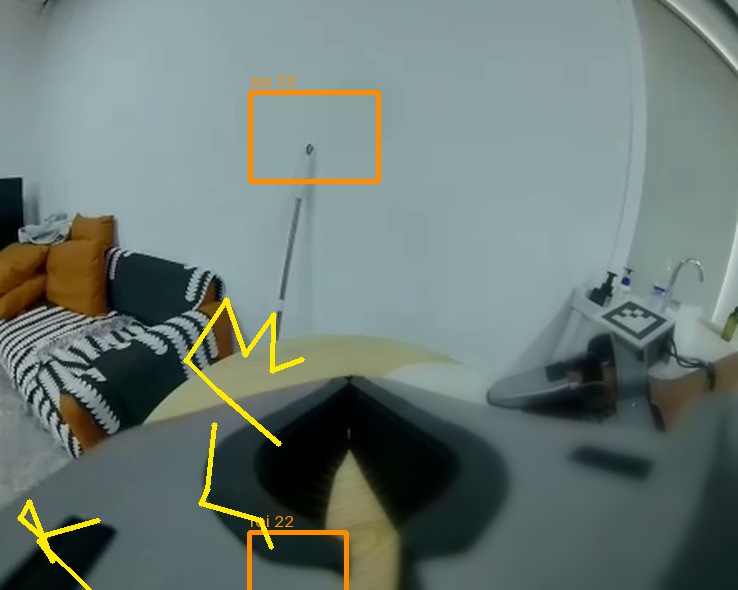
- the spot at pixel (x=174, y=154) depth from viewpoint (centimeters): 71.8
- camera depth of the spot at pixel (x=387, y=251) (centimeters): 80.0
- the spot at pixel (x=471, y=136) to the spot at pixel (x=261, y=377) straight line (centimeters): 82.5
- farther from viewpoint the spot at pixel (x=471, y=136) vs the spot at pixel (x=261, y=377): spot at pixel (x=471, y=136)
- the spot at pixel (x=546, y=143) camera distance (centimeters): 62.0
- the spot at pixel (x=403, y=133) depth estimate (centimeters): 65.7
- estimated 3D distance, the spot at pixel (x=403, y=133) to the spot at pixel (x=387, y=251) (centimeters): 37.5
